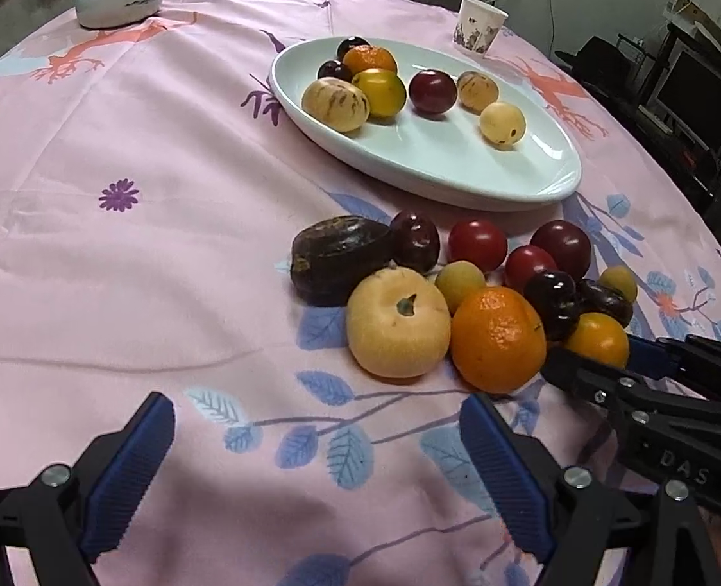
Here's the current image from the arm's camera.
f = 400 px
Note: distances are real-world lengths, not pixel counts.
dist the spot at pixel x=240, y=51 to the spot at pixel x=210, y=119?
Roughly 166 millimetres in a straight line.

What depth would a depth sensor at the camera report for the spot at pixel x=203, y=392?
138 millimetres from the camera.

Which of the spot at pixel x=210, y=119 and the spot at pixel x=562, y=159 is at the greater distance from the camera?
the spot at pixel x=562, y=159

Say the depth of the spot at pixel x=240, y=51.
Roughly 344 millimetres from the viewpoint.

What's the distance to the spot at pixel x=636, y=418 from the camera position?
About 107 millimetres.

